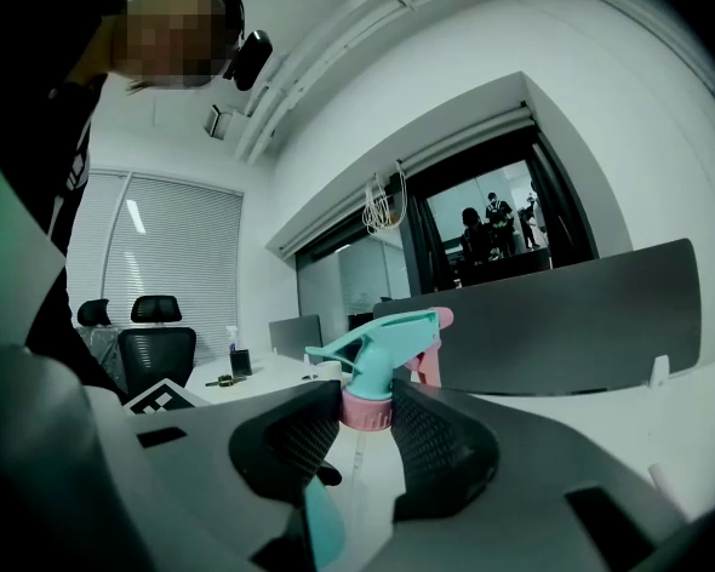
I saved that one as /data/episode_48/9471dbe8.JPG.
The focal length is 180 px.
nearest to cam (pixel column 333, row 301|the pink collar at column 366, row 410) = the pink collar at column 366, row 410
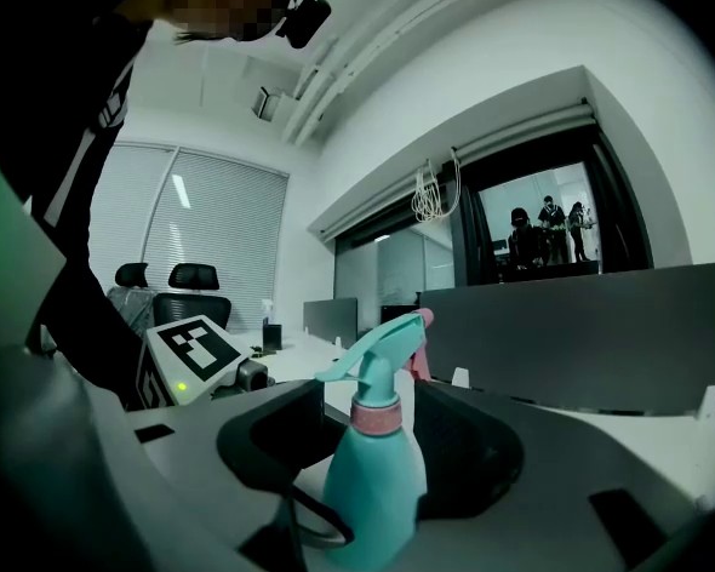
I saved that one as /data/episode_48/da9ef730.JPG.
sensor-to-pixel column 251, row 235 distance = 148.1 cm
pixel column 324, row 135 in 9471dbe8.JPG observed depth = 111.2 cm
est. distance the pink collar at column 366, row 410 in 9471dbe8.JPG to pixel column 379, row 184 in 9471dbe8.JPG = 106.4 cm
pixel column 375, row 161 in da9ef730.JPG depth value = 96.1 cm
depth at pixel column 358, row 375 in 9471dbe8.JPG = 9.5 cm
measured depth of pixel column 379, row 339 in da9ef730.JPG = 9.8 cm
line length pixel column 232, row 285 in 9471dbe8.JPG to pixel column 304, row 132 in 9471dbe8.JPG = 152.0 cm
